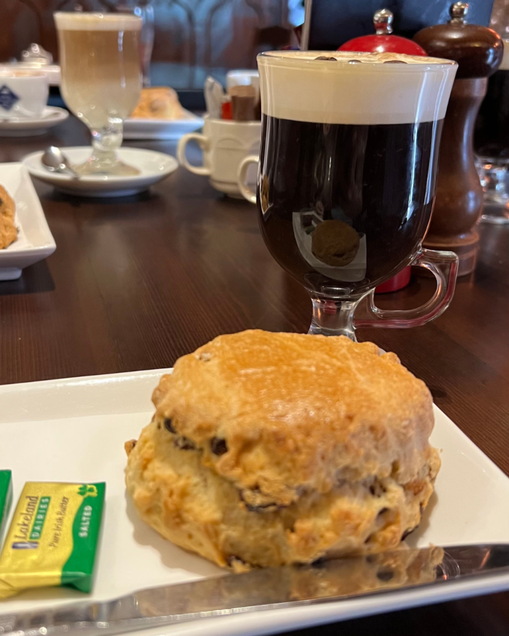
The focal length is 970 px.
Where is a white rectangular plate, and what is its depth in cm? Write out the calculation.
Location: (161, 127)
Edge pixels: (123, 130), (202, 123)
Size in pixels = sqrt((202 - 123)**2 + (130 - 123)**2) = 79 px
Real size ~ 9.2 cm
Distance from the camera = focal length * real size / size in pixels = 970 * 9.2 / 79 = 113.0 cm
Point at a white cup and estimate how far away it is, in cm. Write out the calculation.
Location: (222, 151)
Edge pixels: (202, 174), (249, 122)
Size in pixels = sqrt((249 - 202)**2 + (174 - 122)**2) = 70 px
Real size ~ 6.1 cm
Distance from the camera = focal length * real size / size in pixels = 970 * 6.1 / 70 = 84.5 cm
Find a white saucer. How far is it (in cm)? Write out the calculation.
Location: (104, 182)
Edge pixels: (30, 174), (177, 167)
Size in pixels = sqrt((177 - 30)**2 + (174 - 167)**2) = 147 px
Real size ~ 12.8 cm
Distance from the camera = focal length * real size / size in pixels = 970 * 12.8 / 147 = 84.5 cm
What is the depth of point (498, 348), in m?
0.590
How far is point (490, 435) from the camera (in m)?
0.509
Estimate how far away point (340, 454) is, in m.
0.431
